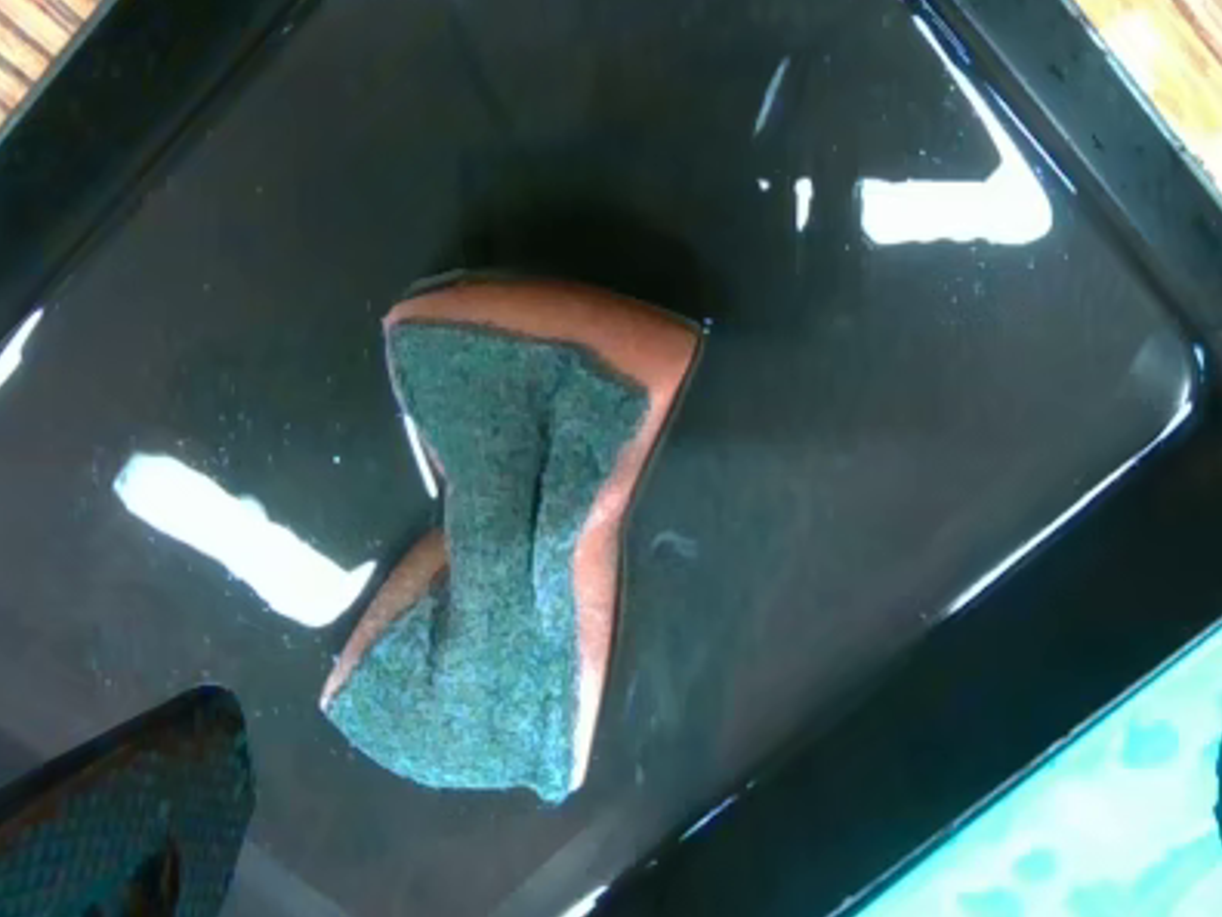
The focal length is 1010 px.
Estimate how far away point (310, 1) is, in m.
0.165
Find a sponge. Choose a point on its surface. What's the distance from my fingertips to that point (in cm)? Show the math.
Where the fingertips would meet: pixel (727, 744), depth ≈ 9.5 cm
Sponge: pixel (538, 365), depth ≈ 16.0 cm
Forward = object depth - fingertip depth = 16.0 - 9.5 = 6.5 cm
Right of the fingertips ≈ -3.1 cm
Down from the fingertips ≈ -3.7 cm
Total distance = √(forward² + right² + down²) = √(6.5² + (-3.1)² + (-3.7)²) = 8.1 cm
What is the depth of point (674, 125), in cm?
17.6
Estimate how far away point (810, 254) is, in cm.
18.5
